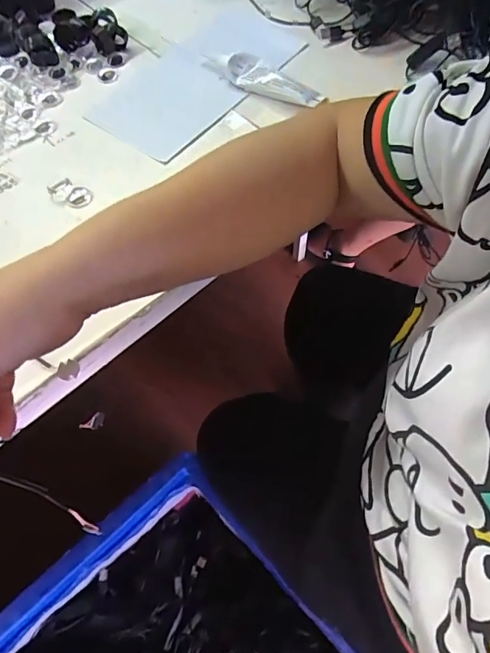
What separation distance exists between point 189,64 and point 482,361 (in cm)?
43.0

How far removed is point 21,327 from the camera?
228mm

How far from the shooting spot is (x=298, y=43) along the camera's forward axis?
0.496 m

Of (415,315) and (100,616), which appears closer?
(415,315)

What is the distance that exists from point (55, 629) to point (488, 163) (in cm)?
73.6

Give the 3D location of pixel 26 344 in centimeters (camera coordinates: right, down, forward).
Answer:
(-10.9, 0.8, 23.4)

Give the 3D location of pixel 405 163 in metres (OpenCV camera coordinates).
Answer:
(0.096, -0.098, 0.257)

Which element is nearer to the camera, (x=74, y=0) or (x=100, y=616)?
(x=74, y=0)

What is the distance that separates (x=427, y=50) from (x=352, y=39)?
8.4 centimetres

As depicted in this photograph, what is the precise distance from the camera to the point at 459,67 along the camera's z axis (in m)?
0.251

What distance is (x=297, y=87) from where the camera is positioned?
17.03 inches

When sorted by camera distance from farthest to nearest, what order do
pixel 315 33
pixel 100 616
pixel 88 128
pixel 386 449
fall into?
pixel 100 616 > pixel 315 33 > pixel 88 128 > pixel 386 449

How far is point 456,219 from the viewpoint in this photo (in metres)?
0.252

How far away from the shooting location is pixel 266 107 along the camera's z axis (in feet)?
1.464

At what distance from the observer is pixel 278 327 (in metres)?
1.058

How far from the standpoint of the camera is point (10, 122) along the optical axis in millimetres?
441

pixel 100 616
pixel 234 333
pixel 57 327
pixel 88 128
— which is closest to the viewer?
pixel 57 327

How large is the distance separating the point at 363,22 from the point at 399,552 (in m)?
0.521

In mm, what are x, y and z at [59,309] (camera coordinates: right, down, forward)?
(-95, -10, 238)

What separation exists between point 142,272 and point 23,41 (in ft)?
1.263

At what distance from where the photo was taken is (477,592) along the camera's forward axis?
0.205 metres

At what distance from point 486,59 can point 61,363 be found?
332 mm

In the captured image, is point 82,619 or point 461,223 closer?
point 461,223
